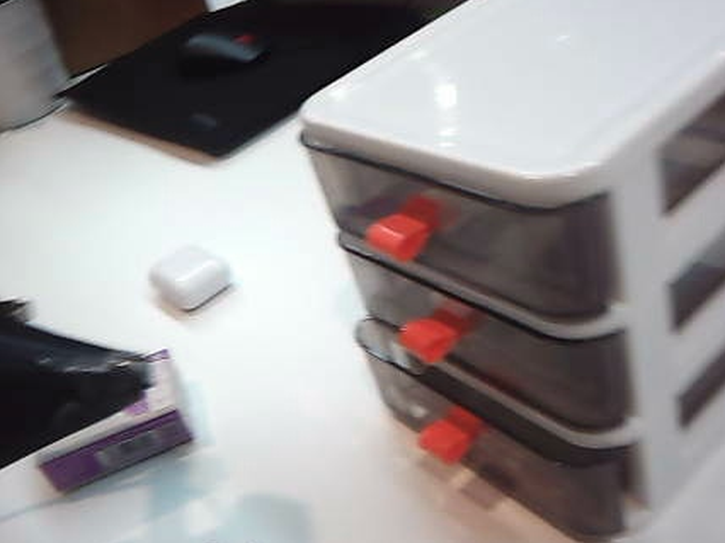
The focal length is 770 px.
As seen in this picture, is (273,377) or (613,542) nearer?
(613,542)

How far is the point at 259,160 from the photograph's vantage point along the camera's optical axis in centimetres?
64.9

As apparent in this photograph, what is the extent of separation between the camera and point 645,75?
9.55 inches

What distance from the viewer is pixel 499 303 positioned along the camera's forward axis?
0.26 meters

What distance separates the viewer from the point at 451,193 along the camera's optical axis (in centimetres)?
24.2

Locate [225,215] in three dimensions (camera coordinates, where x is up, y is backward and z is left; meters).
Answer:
(0.043, -0.588, 0.105)

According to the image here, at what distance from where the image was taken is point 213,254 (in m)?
0.54

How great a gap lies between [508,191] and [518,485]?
140 millimetres

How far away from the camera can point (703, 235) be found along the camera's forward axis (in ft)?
0.83

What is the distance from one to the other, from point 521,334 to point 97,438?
0.722 ft

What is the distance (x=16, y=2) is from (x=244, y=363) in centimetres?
63.9

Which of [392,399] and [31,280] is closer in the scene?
[392,399]

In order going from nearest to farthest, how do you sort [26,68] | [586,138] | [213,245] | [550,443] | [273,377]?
[586,138] < [550,443] < [273,377] < [213,245] < [26,68]

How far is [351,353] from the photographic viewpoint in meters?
0.42

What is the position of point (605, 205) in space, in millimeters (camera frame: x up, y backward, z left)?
(18, -215, -65)

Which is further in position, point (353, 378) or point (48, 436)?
point (353, 378)

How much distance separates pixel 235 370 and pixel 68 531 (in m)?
0.12

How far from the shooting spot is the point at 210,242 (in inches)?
22.02

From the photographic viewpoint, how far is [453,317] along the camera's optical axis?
0.28m

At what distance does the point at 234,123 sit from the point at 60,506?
0.39 m

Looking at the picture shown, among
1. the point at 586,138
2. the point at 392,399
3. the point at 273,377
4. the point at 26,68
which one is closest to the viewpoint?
the point at 586,138

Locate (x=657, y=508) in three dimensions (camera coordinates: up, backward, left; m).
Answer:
(-0.086, -0.290, -0.107)

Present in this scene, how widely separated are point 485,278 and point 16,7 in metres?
0.80
